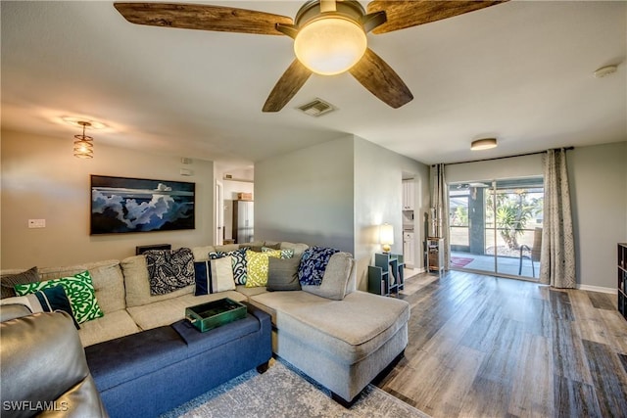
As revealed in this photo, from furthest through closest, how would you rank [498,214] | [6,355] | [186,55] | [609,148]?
[498,214] → [609,148] → [186,55] → [6,355]

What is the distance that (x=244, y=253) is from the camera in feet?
9.82

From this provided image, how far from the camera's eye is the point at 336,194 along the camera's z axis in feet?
12.3

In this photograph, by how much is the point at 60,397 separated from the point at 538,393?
9.25ft

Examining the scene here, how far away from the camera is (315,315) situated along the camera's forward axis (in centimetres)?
204

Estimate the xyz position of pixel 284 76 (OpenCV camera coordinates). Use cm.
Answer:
(-19, -86, 163)

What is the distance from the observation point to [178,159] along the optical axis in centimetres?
490

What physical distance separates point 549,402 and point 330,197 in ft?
9.63

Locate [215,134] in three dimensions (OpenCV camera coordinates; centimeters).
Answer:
(-140, -106, 355)

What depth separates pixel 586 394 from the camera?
6.08 feet

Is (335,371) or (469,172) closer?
(335,371)

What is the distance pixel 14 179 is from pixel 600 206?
897 centimetres

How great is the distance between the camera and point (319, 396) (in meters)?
1.83

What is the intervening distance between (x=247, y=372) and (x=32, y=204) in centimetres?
397

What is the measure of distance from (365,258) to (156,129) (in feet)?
11.3

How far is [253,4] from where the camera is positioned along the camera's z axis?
138 cm

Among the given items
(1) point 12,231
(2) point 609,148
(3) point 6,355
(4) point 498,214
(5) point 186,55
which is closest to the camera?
(3) point 6,355

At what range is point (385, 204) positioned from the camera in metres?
4.31

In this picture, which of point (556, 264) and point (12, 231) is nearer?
point (12, 231)

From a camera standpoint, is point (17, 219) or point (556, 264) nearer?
point (17, 219)

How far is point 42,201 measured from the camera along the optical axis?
3607mm

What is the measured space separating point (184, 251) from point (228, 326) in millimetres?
1267

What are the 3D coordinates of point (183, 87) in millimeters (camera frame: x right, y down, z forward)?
(-1156, -1082, 2227)
